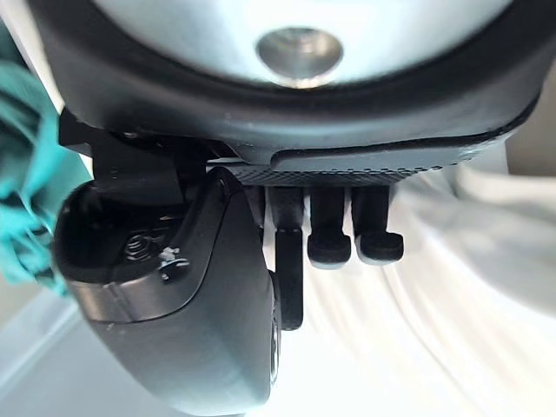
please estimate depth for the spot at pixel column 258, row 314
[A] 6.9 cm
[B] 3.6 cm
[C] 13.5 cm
[A]
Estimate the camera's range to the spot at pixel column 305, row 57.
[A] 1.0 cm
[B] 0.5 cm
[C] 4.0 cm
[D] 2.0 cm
[C]
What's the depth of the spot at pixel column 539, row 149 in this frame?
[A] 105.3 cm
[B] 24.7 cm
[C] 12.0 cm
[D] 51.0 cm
[C]
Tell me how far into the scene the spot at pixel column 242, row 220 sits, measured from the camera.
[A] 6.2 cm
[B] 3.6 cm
[A]
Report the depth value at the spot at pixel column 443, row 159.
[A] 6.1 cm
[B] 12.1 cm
[A]
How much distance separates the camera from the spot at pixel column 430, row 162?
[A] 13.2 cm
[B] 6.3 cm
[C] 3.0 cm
[B]
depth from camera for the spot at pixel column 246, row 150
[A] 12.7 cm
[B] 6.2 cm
[B]
